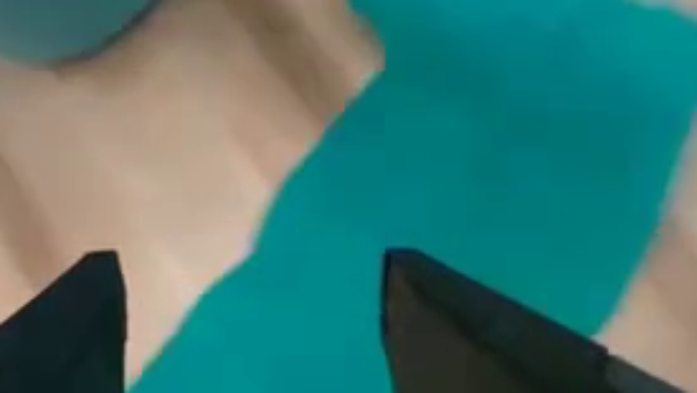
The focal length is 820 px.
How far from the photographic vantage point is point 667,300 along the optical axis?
0.791 ft

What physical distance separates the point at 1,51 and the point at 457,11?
0.157 m

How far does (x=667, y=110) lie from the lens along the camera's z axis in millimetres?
233

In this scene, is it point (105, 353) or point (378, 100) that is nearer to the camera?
point (105, 353)

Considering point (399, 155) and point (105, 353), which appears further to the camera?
point (399, 155)

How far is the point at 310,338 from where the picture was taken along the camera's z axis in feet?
0.813

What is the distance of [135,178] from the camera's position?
0.272 m

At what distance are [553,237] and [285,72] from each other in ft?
0.323

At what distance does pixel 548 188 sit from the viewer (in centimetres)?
25.1

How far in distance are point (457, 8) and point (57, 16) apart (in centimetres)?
12.4

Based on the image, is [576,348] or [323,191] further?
[323,191]

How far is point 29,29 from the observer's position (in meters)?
0.254

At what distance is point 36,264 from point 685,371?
194mm

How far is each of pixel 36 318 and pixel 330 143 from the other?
0.192 m

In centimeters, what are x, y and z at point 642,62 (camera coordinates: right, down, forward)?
(7.4, -3.5, 22.9)

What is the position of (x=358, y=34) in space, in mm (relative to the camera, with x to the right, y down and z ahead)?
(2, -54, 277)

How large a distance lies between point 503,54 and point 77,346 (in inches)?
7.37

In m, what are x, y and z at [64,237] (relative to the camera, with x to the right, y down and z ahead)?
(-0.097, 0.014, 0.268)

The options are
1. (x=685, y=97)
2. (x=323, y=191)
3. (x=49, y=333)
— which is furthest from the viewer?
(x=323, y=191)

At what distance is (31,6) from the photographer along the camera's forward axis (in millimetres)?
241

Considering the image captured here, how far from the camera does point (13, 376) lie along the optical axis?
6.6 cm

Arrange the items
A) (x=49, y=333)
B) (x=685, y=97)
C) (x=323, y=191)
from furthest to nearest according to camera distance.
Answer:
(x=323, y=191) > (x=685, y=97) > (x=49, y=333)

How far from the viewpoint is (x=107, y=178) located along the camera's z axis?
27.3 cm
